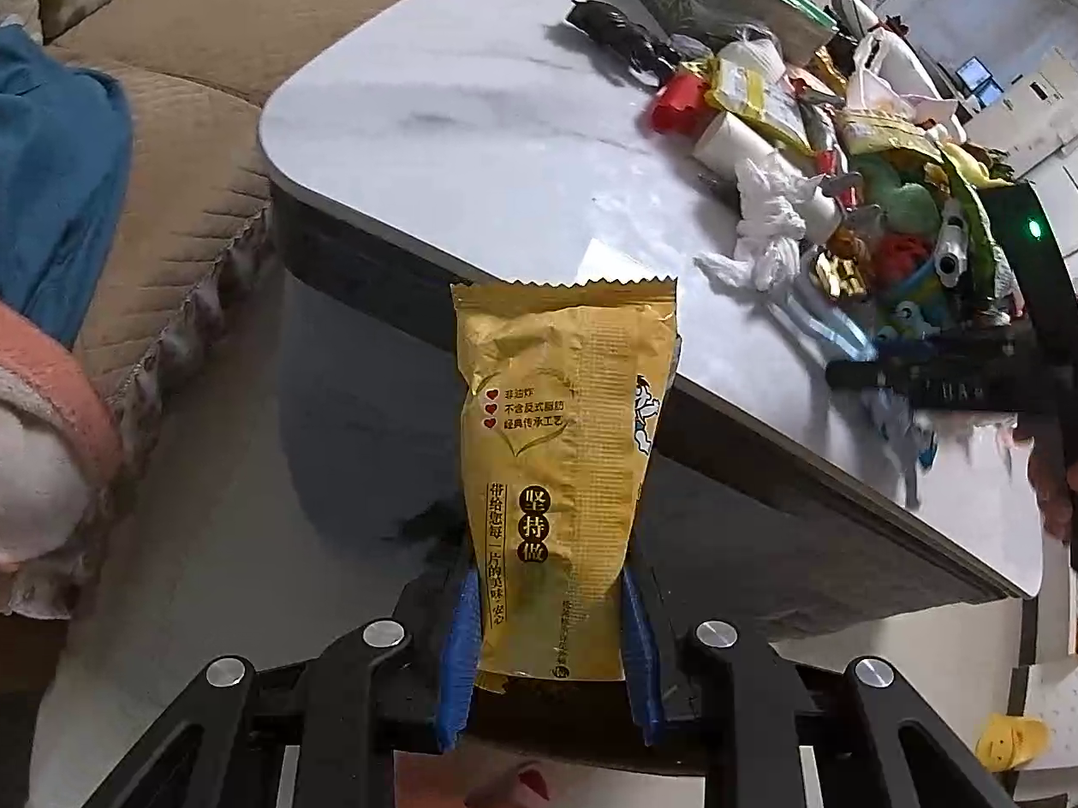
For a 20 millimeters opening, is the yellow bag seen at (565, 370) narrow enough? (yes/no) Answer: no
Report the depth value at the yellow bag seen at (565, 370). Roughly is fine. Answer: 0.10 meters
